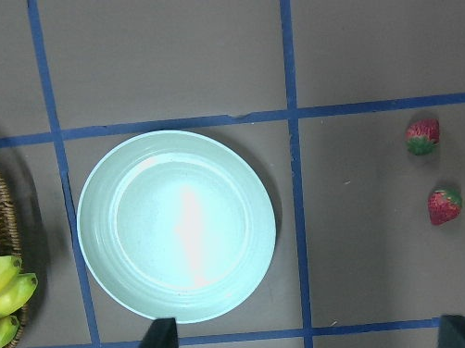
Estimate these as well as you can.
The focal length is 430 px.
Gripper needs to face the strawberry at pixel column 423, row 131. What's the shift across and up/down? Reply in plain English.
Before approaching the strawberry at pixel column 423, row 131, the arm must first move 0.119 m to the right and 0.069 m up.
left or right to line up w/ the plate at pixel column 177, row 217? Reply in plain English.
Horizontally, the plate at pixel column 177, row 217 is offset from the gripper to the left.
What's the depth to the strawberry at pixel column 423, row 131? Reply in plain English.
Along the camera's viewing axis, the strawberry at pixel column 423, row 131 is 0.402 m out.
i need the depth for the plate at pixel column 177, row 217
Reply in plain English.
Relative to the camera, the plate at pixel column 177, row 217 sits at a depth of 0.446 m.
